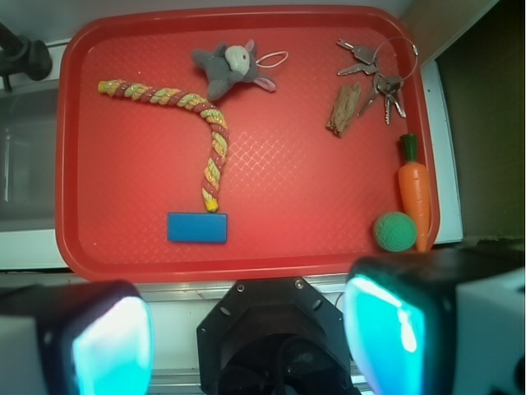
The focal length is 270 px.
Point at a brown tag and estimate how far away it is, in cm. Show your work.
Pixel: (344, 109)
Edges: (334, 104), (355, 111)
Size in pixels = √((355 − 334)² + (111 − 104)²) = 22 px
Physical size ≈ 2.3 cm
Distance from the camera = focal length × physical size ÷ size in pixels = 270 × 2.3 ÷ 22 = 28.2 cm
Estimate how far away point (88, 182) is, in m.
0.297
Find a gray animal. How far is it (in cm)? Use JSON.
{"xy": [228, 69], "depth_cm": 28.6}
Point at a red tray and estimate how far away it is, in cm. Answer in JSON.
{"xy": [75, 164], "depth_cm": 29.7}
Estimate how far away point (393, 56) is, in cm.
30.1
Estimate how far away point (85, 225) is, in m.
0.294
